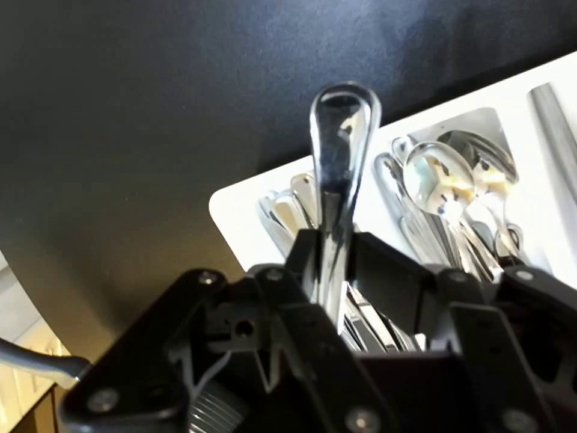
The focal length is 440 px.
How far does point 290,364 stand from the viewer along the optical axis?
0.09 metres

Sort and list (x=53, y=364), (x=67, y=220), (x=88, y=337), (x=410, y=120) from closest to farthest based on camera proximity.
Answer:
(x=410, y=120)
(x=67, y=220)
(x=53, y=364)
(x=88, y=337)

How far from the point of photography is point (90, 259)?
0.45 meters

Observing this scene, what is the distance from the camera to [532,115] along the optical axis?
23.8 centimetres

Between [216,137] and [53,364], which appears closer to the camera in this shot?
[216,137]

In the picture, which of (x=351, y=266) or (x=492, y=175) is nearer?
(x=351, y=266)

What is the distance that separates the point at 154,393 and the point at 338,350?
3.7cm

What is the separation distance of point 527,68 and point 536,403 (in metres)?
0.22

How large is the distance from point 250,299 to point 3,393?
5.459 feet

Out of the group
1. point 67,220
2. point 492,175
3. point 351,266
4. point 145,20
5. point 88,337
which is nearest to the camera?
point 351,266

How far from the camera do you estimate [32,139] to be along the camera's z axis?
387 millimetres

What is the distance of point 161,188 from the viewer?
368 millimetres

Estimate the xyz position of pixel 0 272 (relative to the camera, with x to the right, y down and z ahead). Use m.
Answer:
(-0.990, 0.193, 1.449)

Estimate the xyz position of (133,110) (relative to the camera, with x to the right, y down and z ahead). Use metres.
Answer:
(-0.121, -0.082, 0.336)

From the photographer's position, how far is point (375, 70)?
0.27 metres

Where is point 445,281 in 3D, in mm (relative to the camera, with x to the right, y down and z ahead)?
(42, 18, 124)

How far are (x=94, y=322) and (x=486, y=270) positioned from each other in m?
0.43

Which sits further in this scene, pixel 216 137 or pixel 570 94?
pixel 216 137

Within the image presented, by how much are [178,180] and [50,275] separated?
0.25 metres

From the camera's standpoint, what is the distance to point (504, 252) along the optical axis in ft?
0.96

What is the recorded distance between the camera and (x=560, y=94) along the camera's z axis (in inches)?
9.48

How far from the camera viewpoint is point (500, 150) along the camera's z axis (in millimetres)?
249

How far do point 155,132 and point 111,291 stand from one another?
0.21 m
